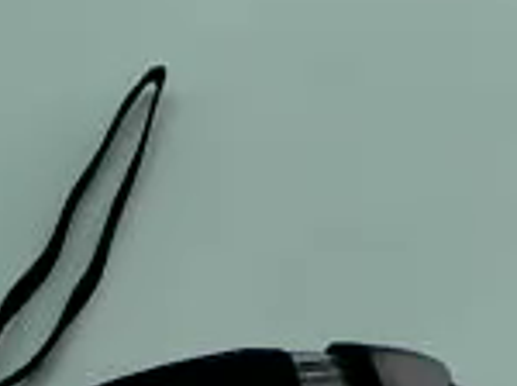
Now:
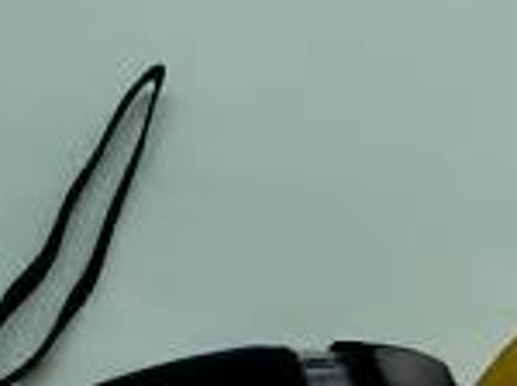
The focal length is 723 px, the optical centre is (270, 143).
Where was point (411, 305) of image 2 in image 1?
[411, 300]
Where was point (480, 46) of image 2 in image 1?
[481, 42]
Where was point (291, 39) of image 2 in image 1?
[291, 38]
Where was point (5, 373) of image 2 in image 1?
[5, 376]
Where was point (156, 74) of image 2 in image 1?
[157, 75]
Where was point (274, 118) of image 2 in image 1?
[274, 118]
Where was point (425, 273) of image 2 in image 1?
[427, 271]
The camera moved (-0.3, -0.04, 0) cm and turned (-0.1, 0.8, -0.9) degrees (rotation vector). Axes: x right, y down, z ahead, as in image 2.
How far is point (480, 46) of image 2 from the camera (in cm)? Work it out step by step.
Same point in image 1: (481, 42)
Lens distortion: too large to triangulate
Estimated depth: about 25.5 cm
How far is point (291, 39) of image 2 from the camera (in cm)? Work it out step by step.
Same point in image 1: (291, 38)
Lens distortion: small
Corrected for the turn = (291, 38) rotated by (0.1, -0.8, 0.9) degrees = (283, 37)
Shift in x = 283 - 291 = -8 px, too small to triangulate
Estimated depth: about 24.5 cm
